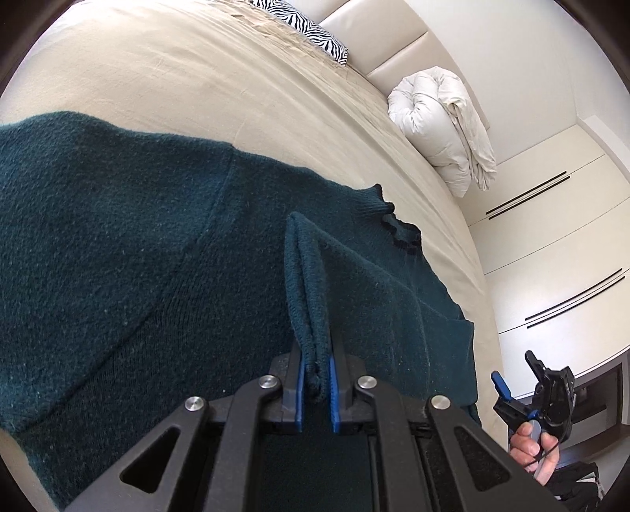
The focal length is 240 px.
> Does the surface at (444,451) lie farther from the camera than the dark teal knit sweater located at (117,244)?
No
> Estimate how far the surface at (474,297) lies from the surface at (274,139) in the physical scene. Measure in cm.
64.8 cm
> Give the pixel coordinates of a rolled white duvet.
(440,126)
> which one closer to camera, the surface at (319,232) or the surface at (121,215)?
The surface at (121,215)
